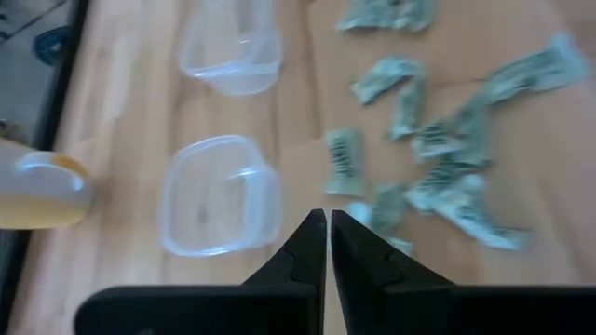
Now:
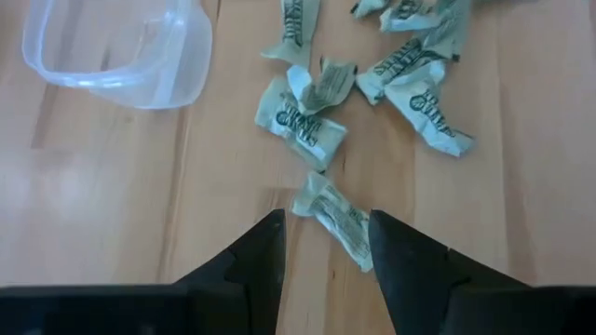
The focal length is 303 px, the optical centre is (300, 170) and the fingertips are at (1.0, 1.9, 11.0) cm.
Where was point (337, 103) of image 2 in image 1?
[395, 222]
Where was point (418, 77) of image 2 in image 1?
[459, 190]
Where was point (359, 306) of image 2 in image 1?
out of view
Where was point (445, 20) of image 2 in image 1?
[468, 135]
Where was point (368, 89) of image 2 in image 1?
[417, 204]
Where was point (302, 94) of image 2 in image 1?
[365, 222]
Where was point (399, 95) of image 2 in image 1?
[445, 207]
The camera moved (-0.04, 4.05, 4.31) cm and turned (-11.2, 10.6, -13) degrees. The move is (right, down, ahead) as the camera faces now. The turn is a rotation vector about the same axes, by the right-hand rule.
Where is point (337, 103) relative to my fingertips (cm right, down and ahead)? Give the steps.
Same point in image 1: (395, 222)
Lens distortion: small
With the camera's turn undone = (395, 222) rotated by (11.2, -10.6, 13) degrees = (329, 175)
Shift in y = 175 - 103 = 72 px
Pixels from centre = 175 - 170 = 5 px
Depth = (focal length × move down - pixels from centre × move ahead) / shift = (303 × 4.05 - 5 × 4.31) / 72 = (1227.15 - 21.55) / 72 = 1205.6 / 72 = 16.7 cm
Right of the camera = (x - centre x) × depth / focal length = (337 - 300) × 16.7 / 303 = 2.0 cm
Down from the camera = (y - centre y) × depth / focal length = (103 - 170) × 16.7 / 303 = -3.7 cm
From the fingertips = (right, down, depth) - fingertips = (2.0, -3.7, 16.7) - (1.0, 1.9, 11.0) = (1.0, -5.6, 5.7) cm
Would closing now pinch that exact spot? no
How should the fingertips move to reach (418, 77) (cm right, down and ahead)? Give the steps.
Same point in image 1: (459, 190)
Lens distortion: small
With the camera's turn undone = (459, 190) rotated by (11.2, -10.6, 13) degrees = (392, 158)
Shift in y = 158 - 77 = 81 px
Pixels from centre = 158 - 170 = -12 px
Depth = (focal length × move down - pixels from centre × move ahead) / shift = (303 × 4.05 - (-12) × 4.31) / 81 = (1227.15 - (-51.72)) / 81 = 1278.87 / 81 = 15.8 cm
Right of the camera = (x - centre x) × depth / focal length = (418 - 300) × 15.8 / 303 = 6.2 cm
Down from the camera = (y - centre y) × depth / focal length = (77 - 170) × 15.8 / 303 = -4.8 cm
From the fingertips = (right, down, depth) - fingertips = (6.2, -4.8, 15.8) - (1.0, 1.9, 11.0) = (5.2, -6.7, 4.8) cm
Would closing now pinch that exact spot? no
